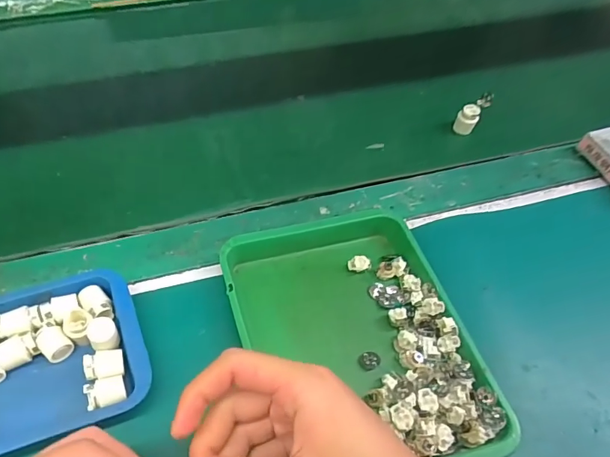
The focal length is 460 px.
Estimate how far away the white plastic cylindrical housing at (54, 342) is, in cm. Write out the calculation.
Endpoints: (40, 328), (66, 358)
Actual size ≈ 2.9 cm
Size in pixels = √((66 - 40)² + (358 - 328)²) = 40 px
Distance from the camera = focal length × actual size / size in pixels = 460 × 2.9 / 40 = 33.4 cm
